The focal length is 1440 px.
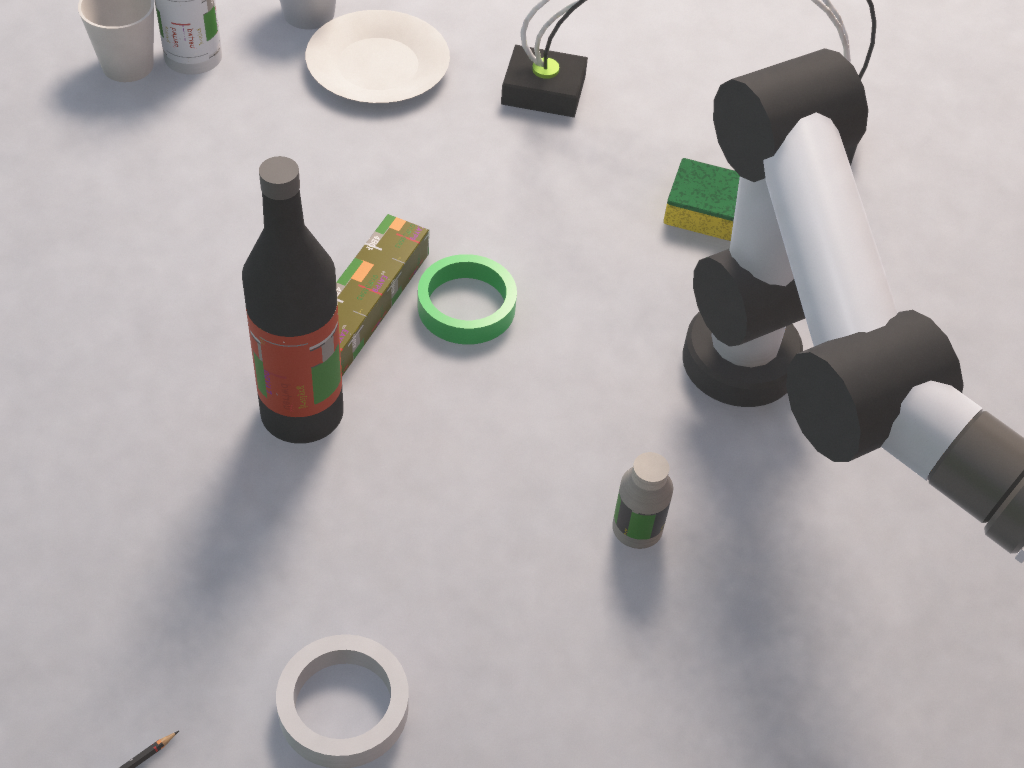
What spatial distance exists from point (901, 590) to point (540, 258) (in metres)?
0.48

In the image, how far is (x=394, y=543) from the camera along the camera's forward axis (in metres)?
1.24

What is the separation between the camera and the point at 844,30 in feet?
4.95

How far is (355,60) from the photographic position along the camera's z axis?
1.63m

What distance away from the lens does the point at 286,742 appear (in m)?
1.13

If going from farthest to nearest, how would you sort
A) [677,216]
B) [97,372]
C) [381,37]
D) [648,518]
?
[381,37] > [677,216] > [97,372] > [648,518]

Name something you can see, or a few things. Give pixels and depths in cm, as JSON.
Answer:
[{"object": "cup", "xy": [121, 43], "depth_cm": 153.7}]

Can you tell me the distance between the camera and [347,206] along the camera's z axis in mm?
1490

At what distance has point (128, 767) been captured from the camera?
1099 mm

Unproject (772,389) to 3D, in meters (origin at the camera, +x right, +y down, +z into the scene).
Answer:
(0.241, 0.005, 1.338)

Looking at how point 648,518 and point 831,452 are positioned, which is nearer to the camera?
point 831,452

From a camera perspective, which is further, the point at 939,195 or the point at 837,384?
the point at 939,195

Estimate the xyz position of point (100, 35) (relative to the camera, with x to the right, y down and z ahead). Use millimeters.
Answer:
(-436, -369, 1528)

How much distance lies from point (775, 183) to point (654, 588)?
1.172ft

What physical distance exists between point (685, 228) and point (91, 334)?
23.71 inches

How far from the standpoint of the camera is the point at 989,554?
1.27m

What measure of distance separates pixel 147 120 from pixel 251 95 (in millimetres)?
116

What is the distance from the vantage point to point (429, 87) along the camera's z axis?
1587 millimetres
